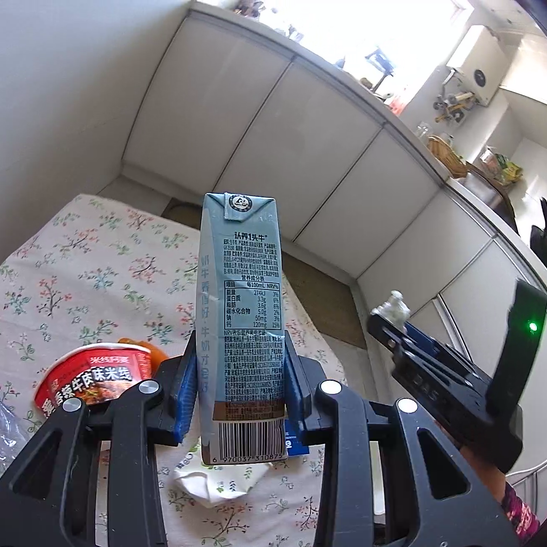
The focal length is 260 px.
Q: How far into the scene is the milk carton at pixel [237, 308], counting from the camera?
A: 10.0 centimetres or so.
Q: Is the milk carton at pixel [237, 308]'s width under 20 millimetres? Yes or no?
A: No.
